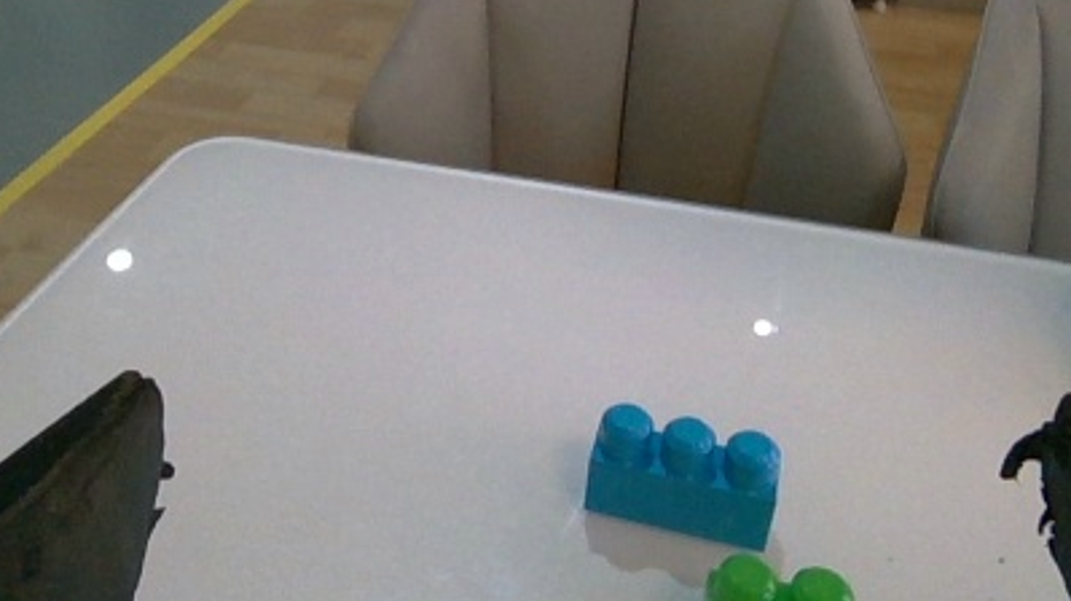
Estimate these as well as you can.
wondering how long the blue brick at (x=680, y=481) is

3.6 inches

